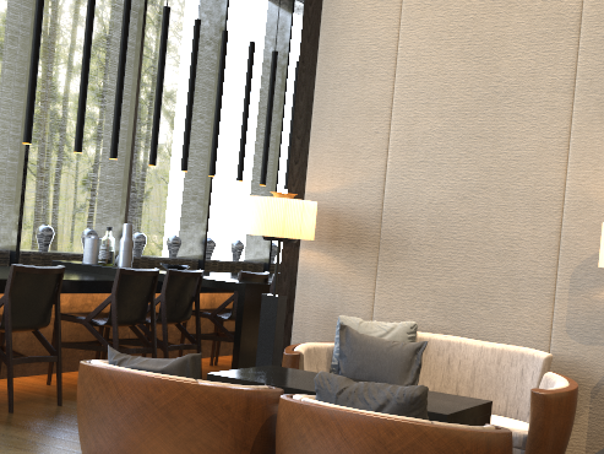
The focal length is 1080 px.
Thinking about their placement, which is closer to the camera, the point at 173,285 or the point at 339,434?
the point at 339,434

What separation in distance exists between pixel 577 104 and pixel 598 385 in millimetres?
1389

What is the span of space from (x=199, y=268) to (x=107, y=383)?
7814 mm

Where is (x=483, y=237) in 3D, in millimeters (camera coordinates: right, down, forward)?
(934, 55, 5701)

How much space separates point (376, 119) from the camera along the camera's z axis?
600cm

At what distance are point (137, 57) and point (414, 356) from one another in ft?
19.0

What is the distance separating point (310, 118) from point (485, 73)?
3.36 feet

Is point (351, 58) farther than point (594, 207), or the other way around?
point (351, 58)

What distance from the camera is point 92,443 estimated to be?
152 inches

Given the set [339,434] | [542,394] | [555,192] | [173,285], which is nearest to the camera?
[339,434]

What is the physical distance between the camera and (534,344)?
18.2ft

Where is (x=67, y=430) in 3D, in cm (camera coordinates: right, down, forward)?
(-123, 107, 562)

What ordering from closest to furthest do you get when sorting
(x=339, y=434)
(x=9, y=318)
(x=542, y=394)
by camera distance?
(x=339, y=434), (x=542, y=394), (x=9, y=318)

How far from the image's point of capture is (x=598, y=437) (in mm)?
5398

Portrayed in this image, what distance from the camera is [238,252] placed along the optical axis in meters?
12.5

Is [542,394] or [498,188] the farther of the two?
[498,188]

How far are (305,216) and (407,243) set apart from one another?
0.58 metres

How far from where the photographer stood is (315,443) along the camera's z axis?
11.2 ft

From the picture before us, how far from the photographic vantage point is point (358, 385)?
11.4 ft

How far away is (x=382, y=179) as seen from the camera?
5963 millimetres

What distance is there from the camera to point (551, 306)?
5.53 m

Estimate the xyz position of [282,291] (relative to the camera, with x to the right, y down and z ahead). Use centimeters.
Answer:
(-11, 37, 618)

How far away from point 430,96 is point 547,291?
1.20 m
